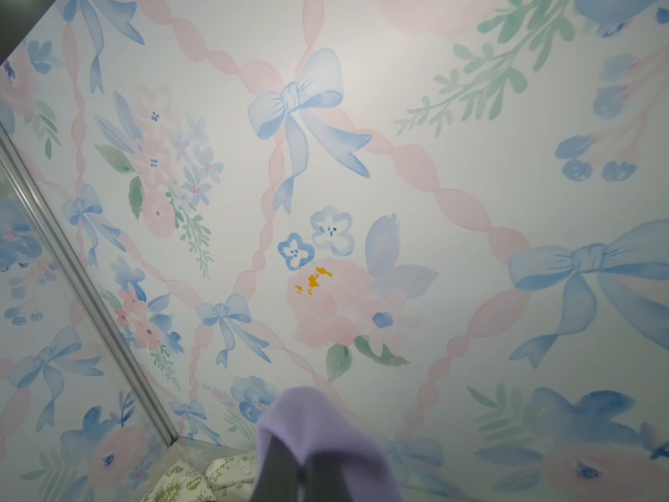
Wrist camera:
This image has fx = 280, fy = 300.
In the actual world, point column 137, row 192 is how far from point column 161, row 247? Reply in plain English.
The estimated distance from point column 161, row 247 to point column 137, row 192 is 0.111m.
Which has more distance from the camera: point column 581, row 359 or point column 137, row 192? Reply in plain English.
Of point column 137, row 192 and point column 581, row 359, the more distant from the viewpoint is point column 137, row 192.
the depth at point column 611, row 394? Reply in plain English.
The distance from the camera to point column 611, row 394 is 0.385m.
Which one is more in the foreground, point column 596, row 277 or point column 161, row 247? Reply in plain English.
Comparing how far point column 596, row 277 and point column 161, row 247 are from the camera, the nearer is point column 596, row 277.
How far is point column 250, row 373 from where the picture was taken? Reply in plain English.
In camera coordinates, point column 250, row 373 has a depth of 0.592m.
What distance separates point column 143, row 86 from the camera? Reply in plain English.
The depth of point column 143, row 86 is 0.422m.
